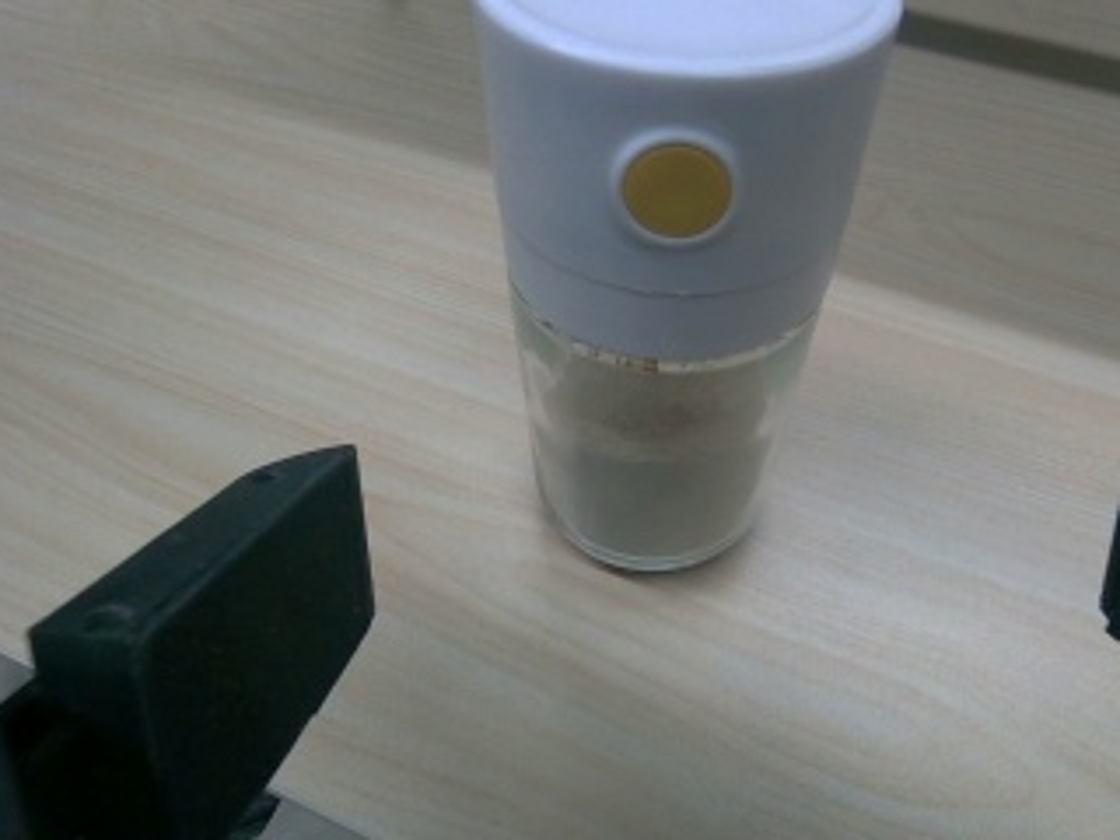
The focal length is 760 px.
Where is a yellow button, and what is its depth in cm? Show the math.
Pixel: (684, 194)
Endpoints: (624, 190), (729, 190)
Span in pixels = 729 - 624 = 105 px
Actual span ≈ 1.3 cm
Distance from the camera = focal length · actual span / span in pixels = 760 · 1.3 / 105 = 9.4 cm
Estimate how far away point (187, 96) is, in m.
0.312
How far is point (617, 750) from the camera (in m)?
0.157
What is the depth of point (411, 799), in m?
0.148
